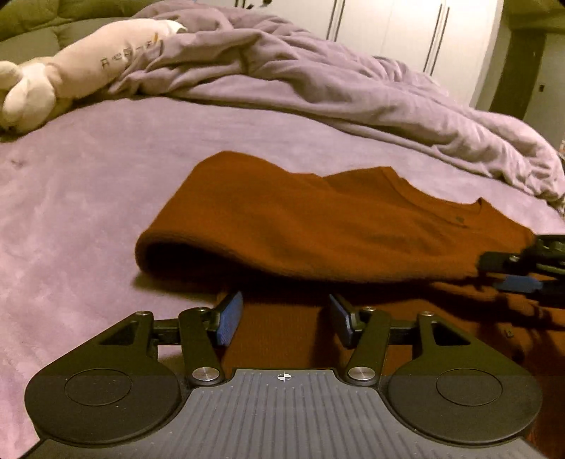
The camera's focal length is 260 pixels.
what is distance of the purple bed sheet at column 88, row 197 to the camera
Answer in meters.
I'd say 0.215 meters.
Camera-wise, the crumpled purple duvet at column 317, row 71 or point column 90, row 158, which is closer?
Point column 90, row 158 is closest.
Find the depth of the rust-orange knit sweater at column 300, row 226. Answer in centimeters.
Around 17.0 centimeters.
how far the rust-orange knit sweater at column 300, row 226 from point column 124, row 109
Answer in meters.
Roughly 0.492 meters in a straight line.
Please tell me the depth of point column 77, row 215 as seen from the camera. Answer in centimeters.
19.2 centimeters, roughly.
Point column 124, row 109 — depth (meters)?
It's 0.427 meters away.
